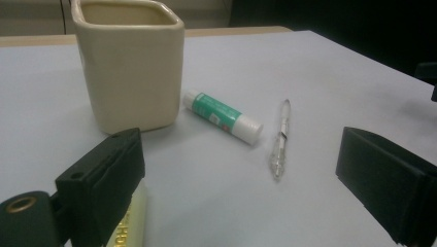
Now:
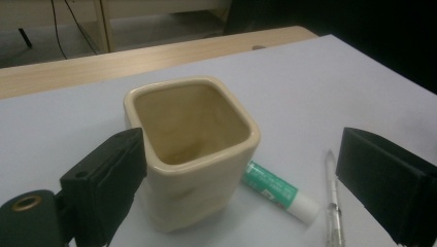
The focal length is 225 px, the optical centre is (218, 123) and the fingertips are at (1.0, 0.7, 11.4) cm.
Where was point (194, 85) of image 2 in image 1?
[141, 7]
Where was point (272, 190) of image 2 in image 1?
[218, 113]
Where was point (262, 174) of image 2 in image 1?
[210, 101]
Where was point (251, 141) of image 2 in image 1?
[174, 26]
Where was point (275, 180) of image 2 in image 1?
[222, 105]
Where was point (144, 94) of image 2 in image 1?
[90, 3]
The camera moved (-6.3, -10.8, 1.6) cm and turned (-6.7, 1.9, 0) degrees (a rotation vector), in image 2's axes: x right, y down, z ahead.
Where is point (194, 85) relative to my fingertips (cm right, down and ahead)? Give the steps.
In image 1: (141, 7)
Lens distortion: small
With the camera's turn undone = (141, 7) rotated by (6.7, -1.9, 0) degrees = (127, -30)
Parallax in y = -30 - 85 = -115 px
Pixels from centre = -30 - 123 = -153 px
Depth = (focal length * move down - pixels from centre * move ahead) / parallax = (225 * (-10.8) - (-153) * 1.6) / (-115) = (-2430 - (-244.8)) / (-115) = -2185.2 / (-115) = 19.0 cm
Right of the camera = (x - centre x) * depth / focal length = (194 - 218) * 19.0 / 225 = -2.0 cm
Down from the camera = (y - centre y) * depth / focal length = (85 - 123) * 19.0 / 225 = -3.2 cm
Offset = (right, down, depth) - fingertips = (-2.0, -3.2, 19.0) - (1.0, 0.7, 11.4) = (-3.0, -3.9, 7.6) cm
Would the fingertips close on that exact spot? no
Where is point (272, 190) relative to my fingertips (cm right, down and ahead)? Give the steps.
In image 1: (218, 113)
Lens distortion: small
With the camera's turn undone = (218, 113) rotated by (6.7, -1.9, 0) degrees = (210, 86)
Parallax in y = 86 - 190 = -104 px
Pixels from centre = 86 - 123 = -37 px
Depth = (focal length * move down - pixels from centre * move ahead) / parallax = (225 * (-10.8) - (-37) * 1.6) / (-104) = (-2430 - (-59.2)) / (-104) = -2370.8 / (-104) = 22.8 cm
Right of the camera = (x - centre x) * depth / focal length = (272 - 218) * 22.8 / 225 = 5.5 cm
Down from the camera = (y - centre y) * depth / focal length = (190 - 123) * 22.8 / 225 = 6.8 cm
Offset = (right, down, depth) - fingertips = (5.5, 6.8, 22.8) - (1.0, 0.7, 11.4) = (4.5, 6.1, 11.4) cm
Would the fingertips close on that exact spot? no
